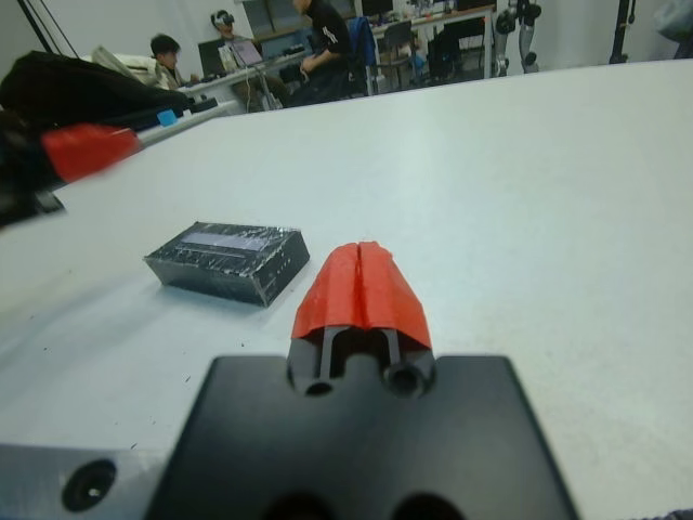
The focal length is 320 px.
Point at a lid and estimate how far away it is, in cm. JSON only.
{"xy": [227, 258], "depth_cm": 22.3}
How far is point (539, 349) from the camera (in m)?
0.142
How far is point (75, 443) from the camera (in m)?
0.154
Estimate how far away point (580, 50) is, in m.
2.524
